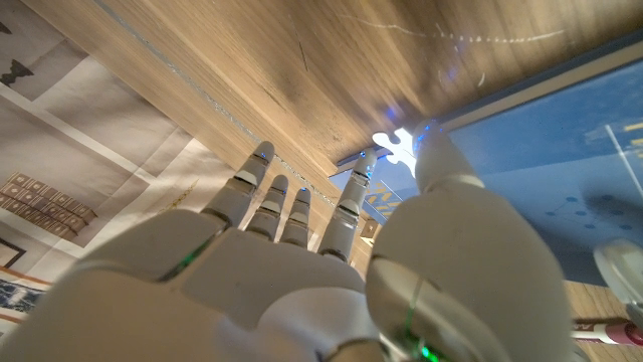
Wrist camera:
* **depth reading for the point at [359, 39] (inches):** 5.2
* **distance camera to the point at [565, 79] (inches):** 3.6
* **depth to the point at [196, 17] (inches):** 7.4
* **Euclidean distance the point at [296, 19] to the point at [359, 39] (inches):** 1.7
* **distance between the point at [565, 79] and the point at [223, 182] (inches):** 22.1
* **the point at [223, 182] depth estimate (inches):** 21.2
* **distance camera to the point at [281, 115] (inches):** 9.5
